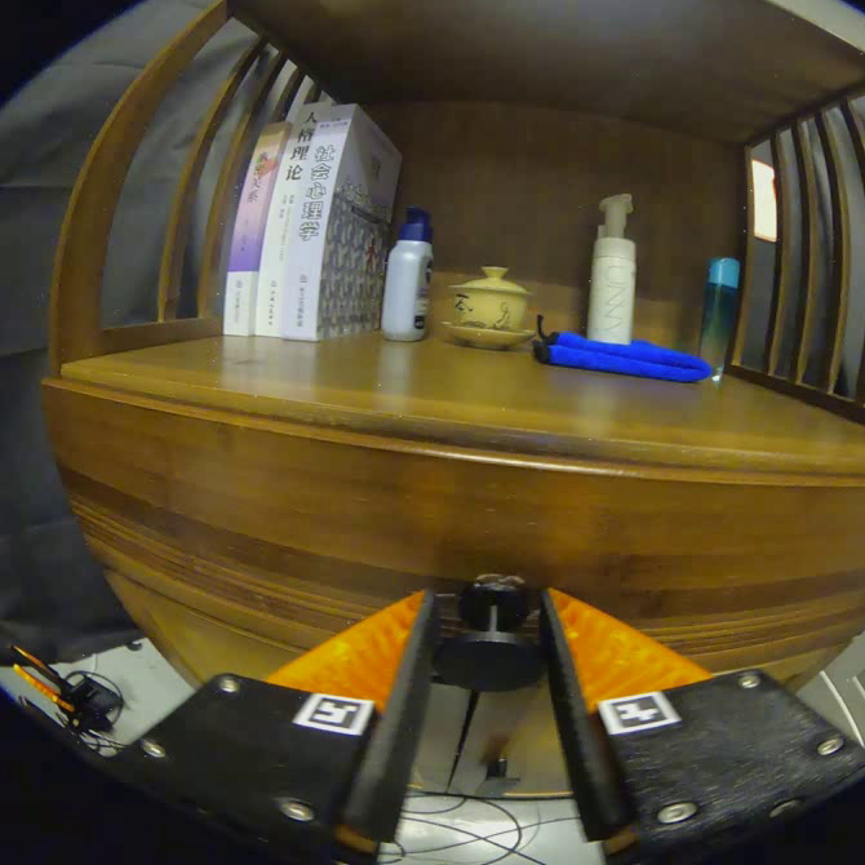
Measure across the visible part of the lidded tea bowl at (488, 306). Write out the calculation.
Actual size ≈ 6.6 cm
Opposite edges: (452, 307), (527, 307)
Size in the image = 527 − 452 = 75 px
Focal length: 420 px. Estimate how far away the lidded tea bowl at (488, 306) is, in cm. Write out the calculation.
Distance from the camera = focal length × actual size ÷ size in the image = 420 × 6.6 ÷ 75 = 37.0 cm
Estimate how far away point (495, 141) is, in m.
0.405
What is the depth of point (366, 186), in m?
0.334
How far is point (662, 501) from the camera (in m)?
0.135
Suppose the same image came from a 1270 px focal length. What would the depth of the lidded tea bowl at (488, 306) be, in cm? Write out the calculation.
Distance from the camera = focal length × actual size ÷ size in the image = 1270 × 6.6 ÷ 75 = 111.8 cm
